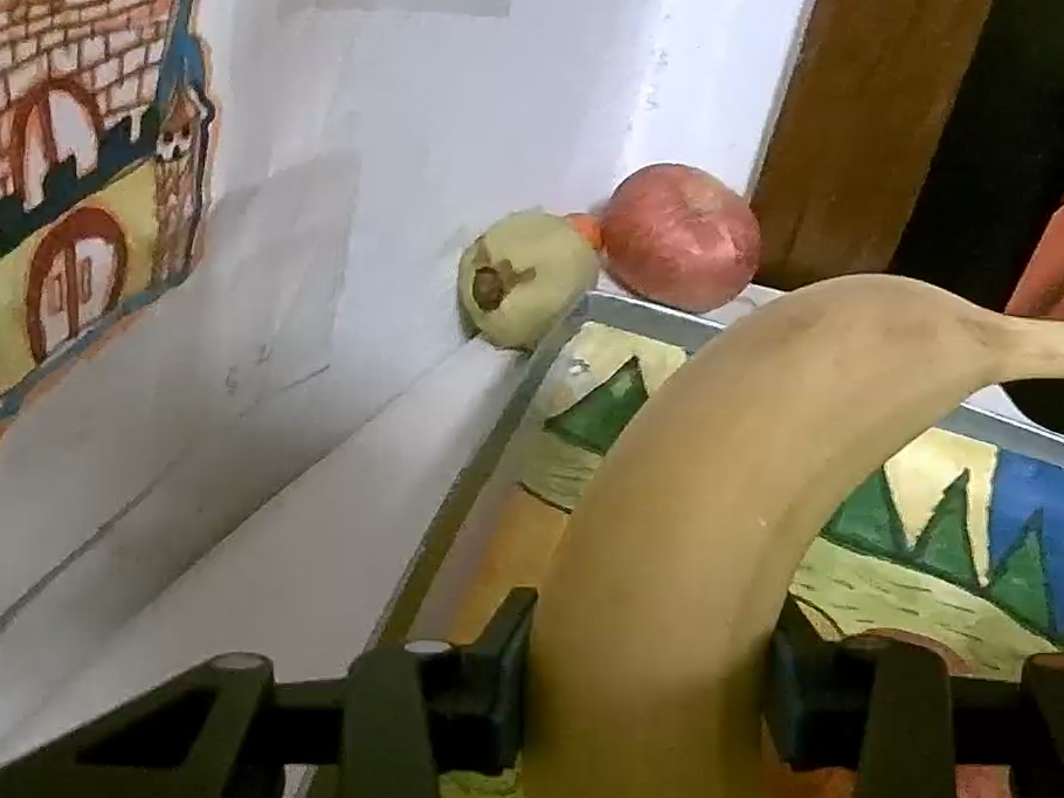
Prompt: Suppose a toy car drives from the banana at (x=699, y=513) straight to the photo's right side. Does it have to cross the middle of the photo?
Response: No

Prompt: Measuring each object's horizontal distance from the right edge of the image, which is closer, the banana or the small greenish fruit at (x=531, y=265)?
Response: The banana

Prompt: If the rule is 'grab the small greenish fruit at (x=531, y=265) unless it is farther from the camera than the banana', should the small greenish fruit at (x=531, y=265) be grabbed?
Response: No

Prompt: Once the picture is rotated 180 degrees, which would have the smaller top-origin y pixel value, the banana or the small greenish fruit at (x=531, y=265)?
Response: The banana

